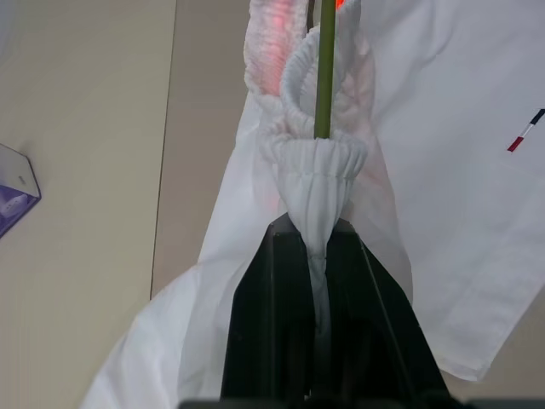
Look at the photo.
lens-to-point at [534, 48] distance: 22 centimetres
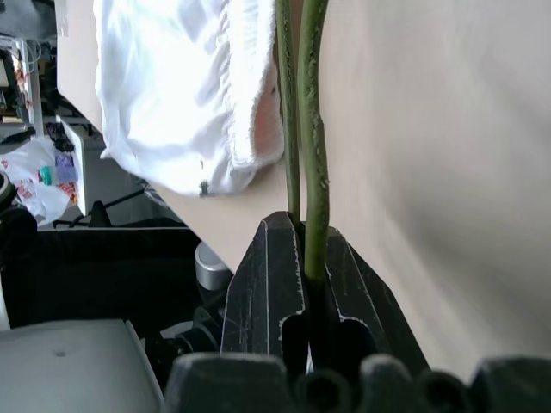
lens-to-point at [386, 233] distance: 12 centimetres
